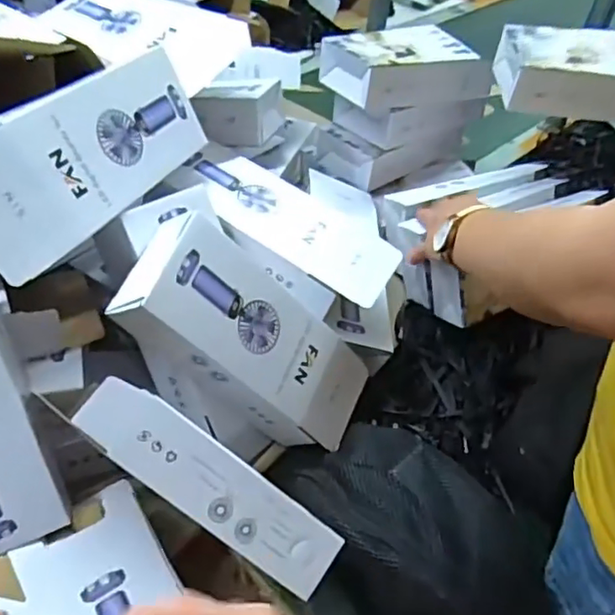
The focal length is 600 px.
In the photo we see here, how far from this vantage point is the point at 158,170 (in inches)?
20.85

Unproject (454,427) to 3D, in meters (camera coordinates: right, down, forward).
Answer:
(0.156, 0.127, 0.632)

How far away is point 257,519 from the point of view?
441 mm

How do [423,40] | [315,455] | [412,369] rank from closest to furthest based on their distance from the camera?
[315,455] < [412,369] < [423,40]

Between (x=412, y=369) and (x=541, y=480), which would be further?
(x=412, y=369)

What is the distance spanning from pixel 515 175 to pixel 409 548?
510 millimetres

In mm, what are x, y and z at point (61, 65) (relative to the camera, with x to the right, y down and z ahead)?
(-209, -205, 507)

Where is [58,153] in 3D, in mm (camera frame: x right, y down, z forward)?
(-184, -114, 442)

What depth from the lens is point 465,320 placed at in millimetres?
658

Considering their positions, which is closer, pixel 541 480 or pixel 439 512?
pixel 439 512

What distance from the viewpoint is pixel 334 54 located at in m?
0.740

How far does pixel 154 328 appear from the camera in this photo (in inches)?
18.29

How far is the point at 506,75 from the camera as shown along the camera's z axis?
2.262 feet

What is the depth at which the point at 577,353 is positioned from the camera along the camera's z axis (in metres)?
0.622

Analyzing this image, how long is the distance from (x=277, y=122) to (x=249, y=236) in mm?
207

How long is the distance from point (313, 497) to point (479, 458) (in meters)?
0.195

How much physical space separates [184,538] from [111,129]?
1.145 feet

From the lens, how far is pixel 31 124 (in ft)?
1.402

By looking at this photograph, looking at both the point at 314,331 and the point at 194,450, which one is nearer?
the point at 194,450

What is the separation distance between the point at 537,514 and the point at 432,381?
16.8cm

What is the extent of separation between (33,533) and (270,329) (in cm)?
23.8

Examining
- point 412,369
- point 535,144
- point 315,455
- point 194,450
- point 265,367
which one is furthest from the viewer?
point 535,144

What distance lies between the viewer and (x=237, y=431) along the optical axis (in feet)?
1.803
